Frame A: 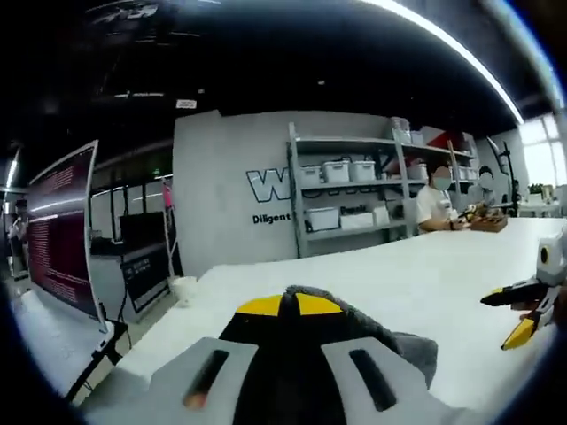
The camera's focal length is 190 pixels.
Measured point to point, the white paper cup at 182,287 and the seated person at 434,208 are 1.7 m apart.
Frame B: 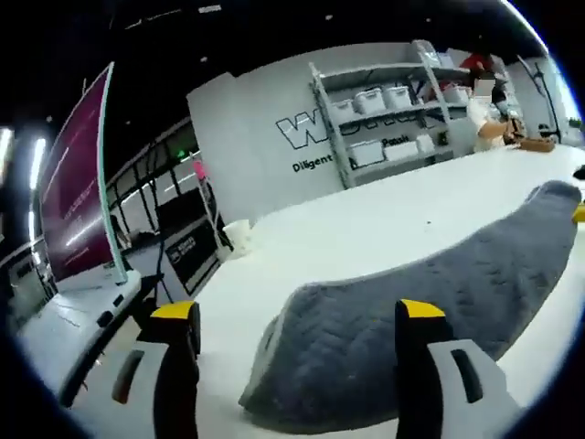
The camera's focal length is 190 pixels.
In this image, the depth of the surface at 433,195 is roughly 0.4 m.
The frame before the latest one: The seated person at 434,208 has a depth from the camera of 1.2 m.
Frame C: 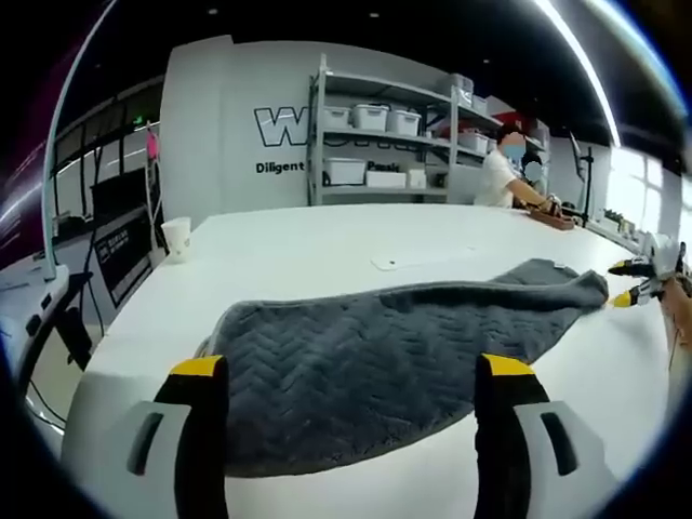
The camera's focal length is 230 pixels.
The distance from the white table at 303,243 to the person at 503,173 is 1.4 m.
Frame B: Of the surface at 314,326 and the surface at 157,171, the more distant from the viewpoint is the surface at 157,171.
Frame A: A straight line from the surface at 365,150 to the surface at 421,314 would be 2.8 m long.
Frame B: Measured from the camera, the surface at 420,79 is 2.0 m away.
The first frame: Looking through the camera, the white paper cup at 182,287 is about 0.5 m away.
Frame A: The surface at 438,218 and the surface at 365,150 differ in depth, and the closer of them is the surface at 438,218.
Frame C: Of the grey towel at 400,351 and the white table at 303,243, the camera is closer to the grey towel.
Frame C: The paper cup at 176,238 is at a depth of 0.4 m.
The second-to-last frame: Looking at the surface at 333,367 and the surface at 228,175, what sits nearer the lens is the surface at 333,367.
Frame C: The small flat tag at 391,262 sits 0.4 m from the camera.
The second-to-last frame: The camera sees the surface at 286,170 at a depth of 2.5 m.
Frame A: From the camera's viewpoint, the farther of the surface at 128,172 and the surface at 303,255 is the surface at 128,172.
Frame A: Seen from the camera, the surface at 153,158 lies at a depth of 2.7 m.
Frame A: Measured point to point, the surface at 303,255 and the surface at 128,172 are 3.6 m apart.
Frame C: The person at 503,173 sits 1.2 m from the camera.
